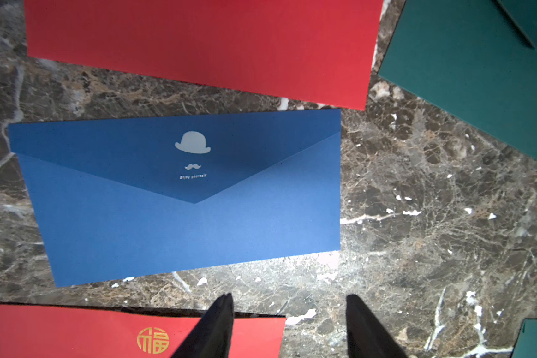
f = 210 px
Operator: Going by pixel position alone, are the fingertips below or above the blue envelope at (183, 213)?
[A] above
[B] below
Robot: [B]
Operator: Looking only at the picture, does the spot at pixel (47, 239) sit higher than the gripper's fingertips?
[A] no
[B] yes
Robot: [B]
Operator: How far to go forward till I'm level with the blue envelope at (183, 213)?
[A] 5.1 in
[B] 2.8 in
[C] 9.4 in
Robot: [B]
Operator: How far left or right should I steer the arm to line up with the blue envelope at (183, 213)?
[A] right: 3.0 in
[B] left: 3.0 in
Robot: [B]
